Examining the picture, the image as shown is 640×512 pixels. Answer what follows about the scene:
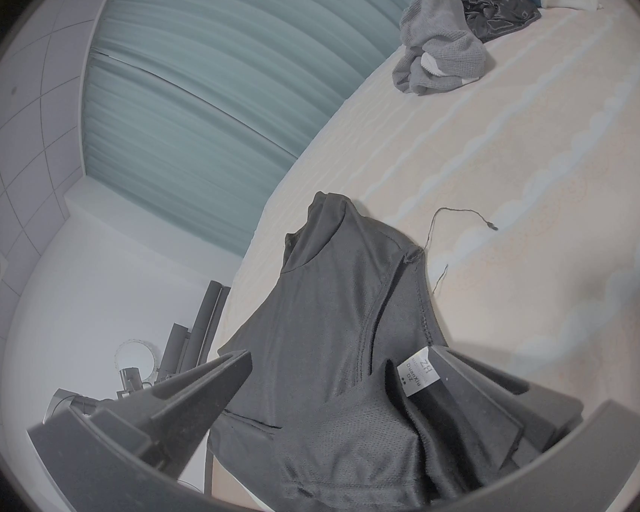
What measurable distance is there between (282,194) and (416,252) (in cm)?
89.5

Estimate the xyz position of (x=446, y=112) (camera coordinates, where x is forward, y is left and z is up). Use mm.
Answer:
(169, -147, 171)

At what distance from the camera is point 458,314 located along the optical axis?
0.316 ft

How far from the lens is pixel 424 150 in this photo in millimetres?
181

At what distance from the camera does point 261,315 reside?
1.210 ft

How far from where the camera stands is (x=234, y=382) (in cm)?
7.6

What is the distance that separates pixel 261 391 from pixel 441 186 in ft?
1.085

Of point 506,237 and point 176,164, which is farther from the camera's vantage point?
point 176,164

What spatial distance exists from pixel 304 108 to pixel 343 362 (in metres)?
1.524

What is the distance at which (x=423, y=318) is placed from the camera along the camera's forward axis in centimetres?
11.1

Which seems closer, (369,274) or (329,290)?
(369,274)

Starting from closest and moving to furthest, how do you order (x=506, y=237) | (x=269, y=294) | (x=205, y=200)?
(x=506, y=237)
(x=269, y=294)
(x=205, y=200)

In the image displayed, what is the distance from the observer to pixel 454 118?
0.156m

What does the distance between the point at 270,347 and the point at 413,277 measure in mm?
236

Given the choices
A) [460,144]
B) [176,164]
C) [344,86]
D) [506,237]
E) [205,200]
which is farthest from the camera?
[205,200]

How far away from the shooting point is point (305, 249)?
0.312 m

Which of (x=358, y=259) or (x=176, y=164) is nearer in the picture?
(x=358, y=259)

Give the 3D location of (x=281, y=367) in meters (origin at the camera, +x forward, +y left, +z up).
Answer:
(0.225, 0.050, -0.141)

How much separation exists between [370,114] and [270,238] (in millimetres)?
482

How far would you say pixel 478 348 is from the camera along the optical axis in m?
0.078

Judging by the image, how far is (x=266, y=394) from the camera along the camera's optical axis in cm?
22.7

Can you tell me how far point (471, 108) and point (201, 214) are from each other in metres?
2.534

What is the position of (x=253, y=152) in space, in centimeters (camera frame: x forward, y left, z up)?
(148.9, 57.0, 87.0)
